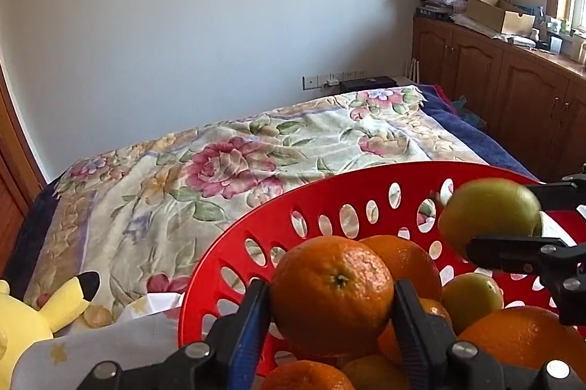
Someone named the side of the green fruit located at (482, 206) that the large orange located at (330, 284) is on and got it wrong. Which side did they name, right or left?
right

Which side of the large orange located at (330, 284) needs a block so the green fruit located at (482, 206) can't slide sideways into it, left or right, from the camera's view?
right

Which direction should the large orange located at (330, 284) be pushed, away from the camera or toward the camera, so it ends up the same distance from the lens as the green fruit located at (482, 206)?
away from the camera

